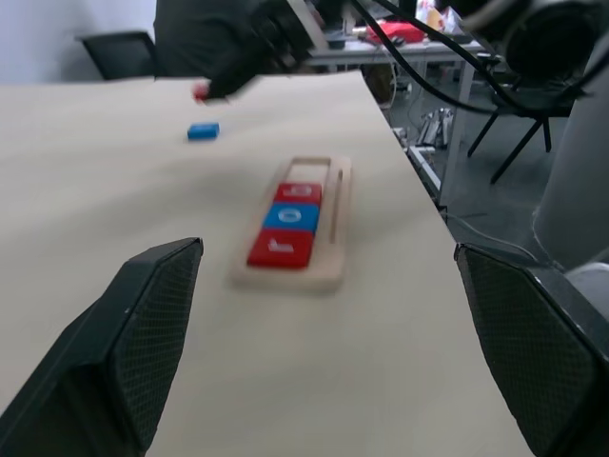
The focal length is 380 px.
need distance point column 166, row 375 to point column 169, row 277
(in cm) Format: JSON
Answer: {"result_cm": 2.0}
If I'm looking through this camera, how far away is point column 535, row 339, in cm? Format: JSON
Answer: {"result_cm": 6.9}
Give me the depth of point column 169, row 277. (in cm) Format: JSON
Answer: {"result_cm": 7.8}
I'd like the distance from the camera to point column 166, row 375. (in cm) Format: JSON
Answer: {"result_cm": 7.7}
